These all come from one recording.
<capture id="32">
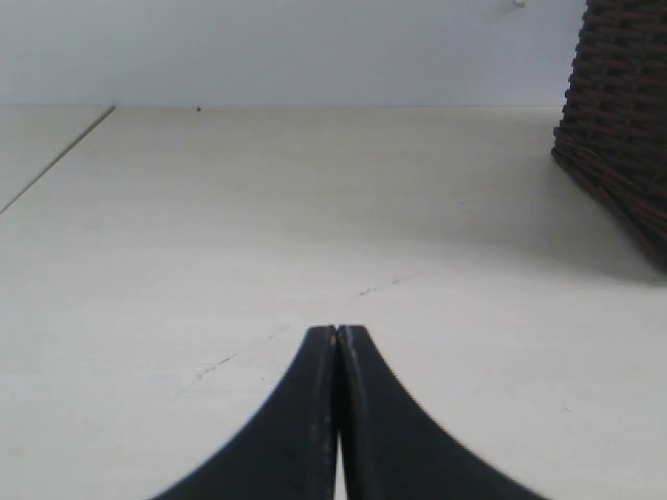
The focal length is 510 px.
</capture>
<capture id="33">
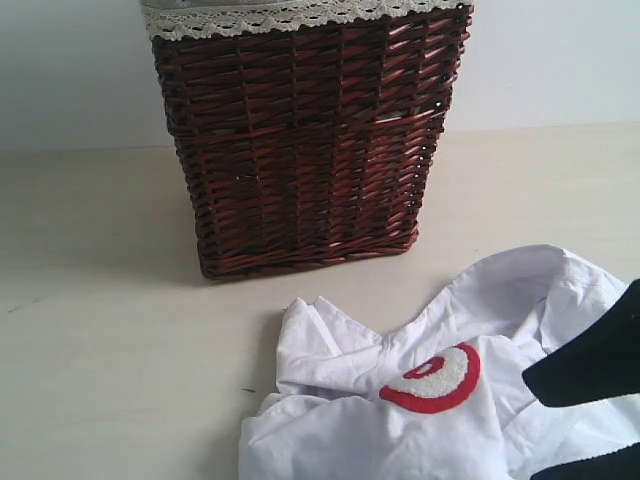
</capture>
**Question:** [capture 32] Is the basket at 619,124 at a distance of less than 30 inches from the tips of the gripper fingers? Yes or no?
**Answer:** Yes

